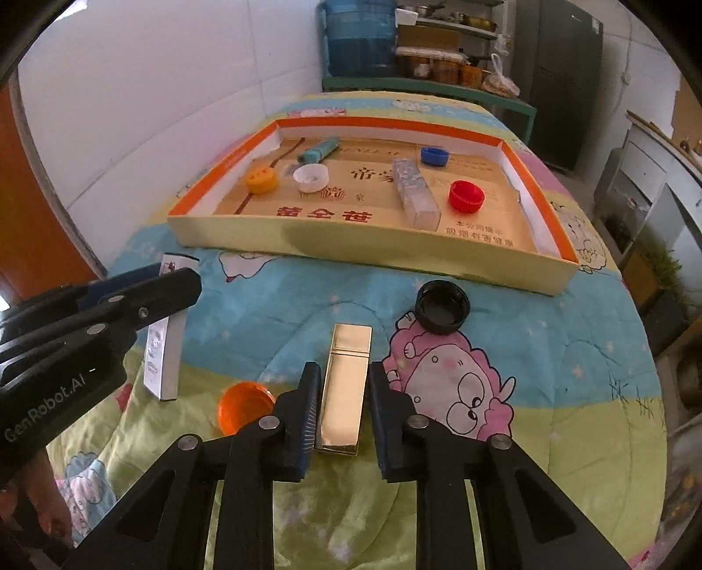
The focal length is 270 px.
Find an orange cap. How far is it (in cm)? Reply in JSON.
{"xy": [244, 405], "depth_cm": 11.6}
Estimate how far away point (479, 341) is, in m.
0.136
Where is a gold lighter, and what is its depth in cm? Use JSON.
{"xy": [346, 381], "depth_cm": 10.8}
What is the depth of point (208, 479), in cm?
5.5
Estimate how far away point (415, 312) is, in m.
0.146
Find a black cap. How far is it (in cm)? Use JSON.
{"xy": [442, 307], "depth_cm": 14.2}
